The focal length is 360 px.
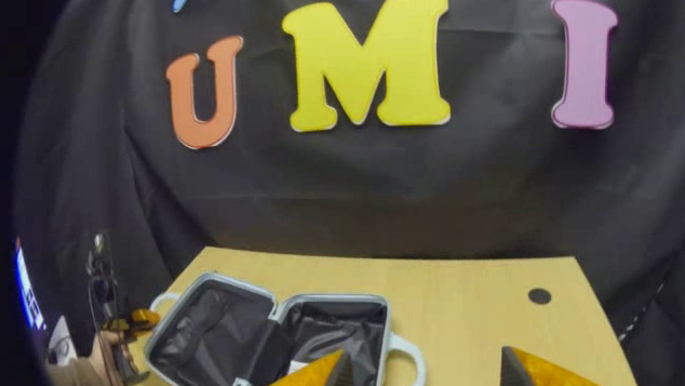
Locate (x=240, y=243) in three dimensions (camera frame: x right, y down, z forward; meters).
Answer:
(-0.312, 0.162, 1.038)

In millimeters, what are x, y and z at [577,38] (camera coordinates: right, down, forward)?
(445, -385, 548)

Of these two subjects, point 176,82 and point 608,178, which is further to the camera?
point 176,82

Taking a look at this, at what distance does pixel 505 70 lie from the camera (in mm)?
633

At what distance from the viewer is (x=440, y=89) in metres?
0.693

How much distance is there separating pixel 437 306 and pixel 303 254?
1.404 ft

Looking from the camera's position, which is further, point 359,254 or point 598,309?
point 359,254

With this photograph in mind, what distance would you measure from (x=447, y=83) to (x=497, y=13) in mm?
206

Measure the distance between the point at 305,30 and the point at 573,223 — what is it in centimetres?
80.8

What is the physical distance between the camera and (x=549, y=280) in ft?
2.297

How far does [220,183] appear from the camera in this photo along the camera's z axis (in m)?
0.966

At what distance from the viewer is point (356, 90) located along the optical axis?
0.748m

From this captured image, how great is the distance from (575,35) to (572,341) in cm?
70.6

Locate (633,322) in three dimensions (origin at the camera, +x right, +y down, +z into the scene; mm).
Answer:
(914, 446, 776)

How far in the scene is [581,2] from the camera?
0.511 meters

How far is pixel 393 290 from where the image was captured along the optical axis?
0.773 m

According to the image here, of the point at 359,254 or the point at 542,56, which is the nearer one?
the point at 542,56

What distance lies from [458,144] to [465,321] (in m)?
0.423

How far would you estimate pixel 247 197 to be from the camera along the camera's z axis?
95.6 cm

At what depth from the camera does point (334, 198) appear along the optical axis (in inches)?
34.17

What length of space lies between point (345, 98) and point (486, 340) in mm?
638
